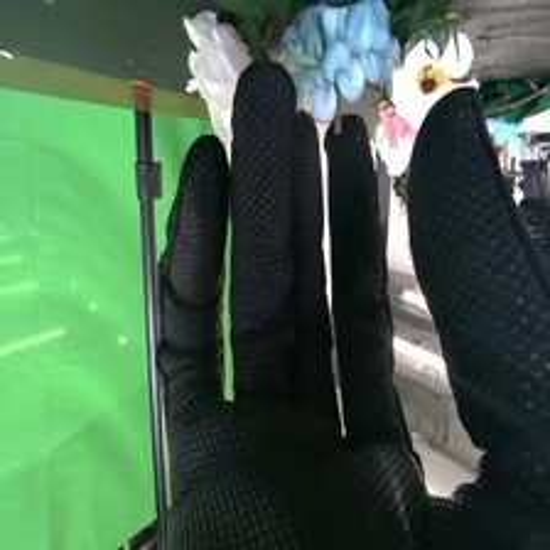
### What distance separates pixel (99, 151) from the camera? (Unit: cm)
98.0 cm.

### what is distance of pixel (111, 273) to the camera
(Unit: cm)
103.1 cm.

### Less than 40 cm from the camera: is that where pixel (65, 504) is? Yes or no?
No.

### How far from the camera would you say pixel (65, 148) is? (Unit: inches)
35.8 in.

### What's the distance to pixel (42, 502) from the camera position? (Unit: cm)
94.0 cm.

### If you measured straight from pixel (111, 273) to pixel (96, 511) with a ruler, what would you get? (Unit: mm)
510 mm.

